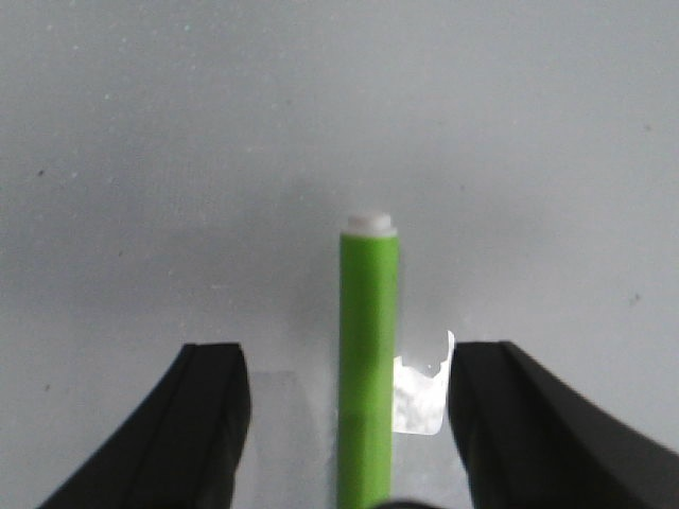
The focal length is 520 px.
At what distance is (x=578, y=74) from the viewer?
0.149m

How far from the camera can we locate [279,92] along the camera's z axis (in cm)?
14.5

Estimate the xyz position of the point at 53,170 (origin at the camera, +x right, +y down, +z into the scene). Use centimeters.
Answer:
(-7.7, -2.0, 14.3)

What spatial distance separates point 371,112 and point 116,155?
71 millimetres

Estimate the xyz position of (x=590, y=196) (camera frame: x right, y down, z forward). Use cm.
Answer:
(7.4, -1.3, 15.3)

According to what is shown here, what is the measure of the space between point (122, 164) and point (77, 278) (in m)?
0.034

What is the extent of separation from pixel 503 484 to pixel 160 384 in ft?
0.197

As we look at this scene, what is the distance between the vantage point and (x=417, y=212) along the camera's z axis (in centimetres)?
15.1

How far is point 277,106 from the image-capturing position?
0.145 meters

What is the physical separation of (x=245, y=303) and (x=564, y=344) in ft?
0.314

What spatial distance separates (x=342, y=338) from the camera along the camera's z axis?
0.151m

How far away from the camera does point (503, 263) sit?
15.4 centimetres

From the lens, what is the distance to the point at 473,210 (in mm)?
152

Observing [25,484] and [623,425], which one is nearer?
[623,425]

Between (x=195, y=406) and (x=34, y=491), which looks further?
(x=34, y=491)

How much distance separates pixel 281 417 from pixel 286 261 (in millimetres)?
46

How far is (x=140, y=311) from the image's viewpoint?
5.86 inches

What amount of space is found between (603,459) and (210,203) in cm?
11.2

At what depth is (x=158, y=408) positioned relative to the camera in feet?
0.291

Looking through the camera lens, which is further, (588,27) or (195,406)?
(588,27)

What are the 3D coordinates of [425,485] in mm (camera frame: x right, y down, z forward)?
(27, 74, 160)
